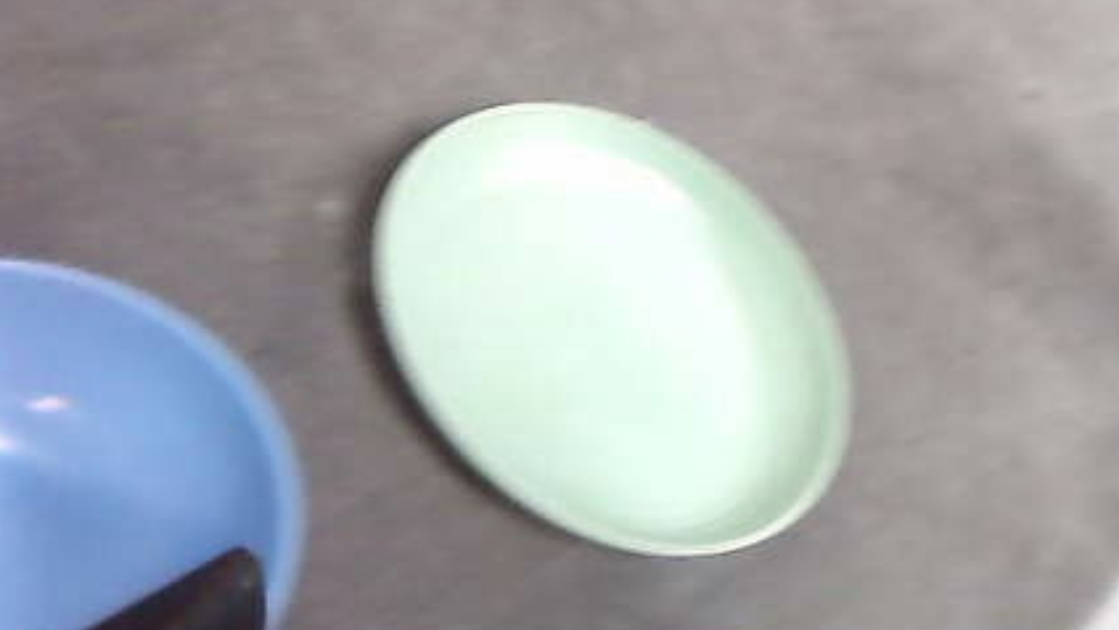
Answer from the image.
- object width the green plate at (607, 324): 20.1 centimetres
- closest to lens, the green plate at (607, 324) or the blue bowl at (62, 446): The blue bowl
